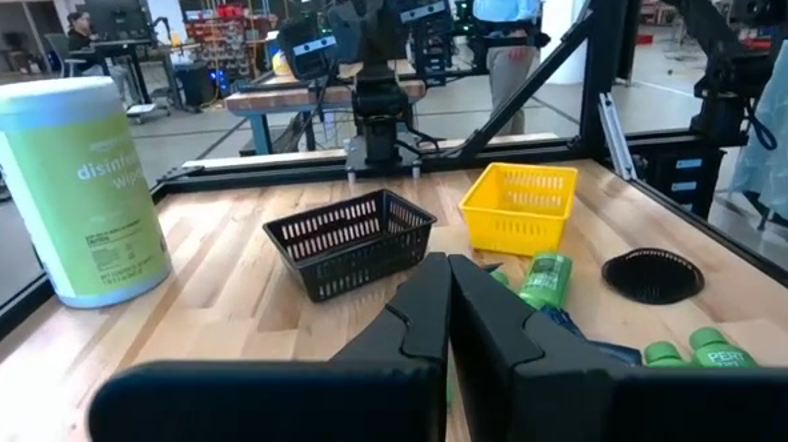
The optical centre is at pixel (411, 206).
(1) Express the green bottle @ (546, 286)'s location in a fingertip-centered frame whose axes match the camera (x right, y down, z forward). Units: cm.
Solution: (10.7, 5.1, 26.5)
